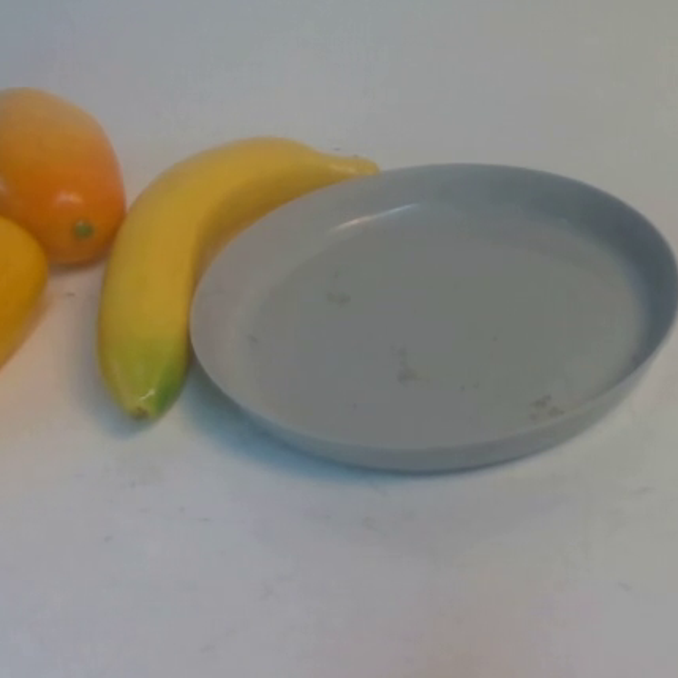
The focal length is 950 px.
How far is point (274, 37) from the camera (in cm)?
60.8
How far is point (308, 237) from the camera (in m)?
0.410
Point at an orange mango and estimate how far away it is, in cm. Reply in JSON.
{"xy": [46, 174], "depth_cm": 39.0}
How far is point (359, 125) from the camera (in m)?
0.508
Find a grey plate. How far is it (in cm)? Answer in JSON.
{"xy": [433, 316], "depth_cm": 37.1}
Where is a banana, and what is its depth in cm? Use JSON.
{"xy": [229, 184], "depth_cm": 40.5}
